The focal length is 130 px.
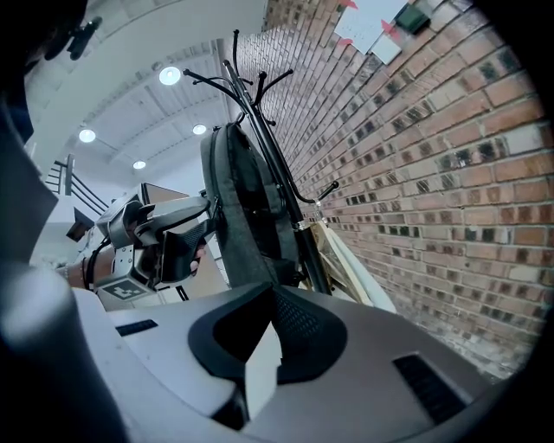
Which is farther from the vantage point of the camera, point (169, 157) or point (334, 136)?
point (169, 157)

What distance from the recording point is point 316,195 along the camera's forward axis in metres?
1.084

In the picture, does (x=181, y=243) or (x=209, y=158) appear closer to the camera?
(x=181, y=243)

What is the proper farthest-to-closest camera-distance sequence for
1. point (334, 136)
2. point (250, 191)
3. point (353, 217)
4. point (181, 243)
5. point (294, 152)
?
point (294, 152), point (353, 217), point (334, 136), point (250, 191), point (181, 243)

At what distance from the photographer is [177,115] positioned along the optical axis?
2929 mm

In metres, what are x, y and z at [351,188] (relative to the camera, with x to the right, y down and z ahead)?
(0.425, -0.180, 0.676)

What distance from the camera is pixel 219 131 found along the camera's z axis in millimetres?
252

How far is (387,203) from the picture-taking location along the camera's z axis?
499 mm

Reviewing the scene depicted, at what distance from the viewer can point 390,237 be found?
53.4 cm

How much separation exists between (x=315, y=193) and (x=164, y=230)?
1078mm

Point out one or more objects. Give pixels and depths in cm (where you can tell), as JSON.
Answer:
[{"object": "black coat rack", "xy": [269, 131], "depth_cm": 33.6}, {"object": "bag", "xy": [238, 208]}]

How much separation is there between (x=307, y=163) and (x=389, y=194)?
68.0cm

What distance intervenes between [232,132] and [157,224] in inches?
9.79

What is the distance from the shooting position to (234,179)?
24.9 centimetres

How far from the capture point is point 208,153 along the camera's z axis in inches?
9.38

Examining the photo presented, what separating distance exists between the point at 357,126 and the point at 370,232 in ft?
1.832

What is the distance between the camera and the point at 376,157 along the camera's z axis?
1.495 feet

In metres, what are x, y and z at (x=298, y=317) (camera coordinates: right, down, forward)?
(0.013, 0.061, 0.071)
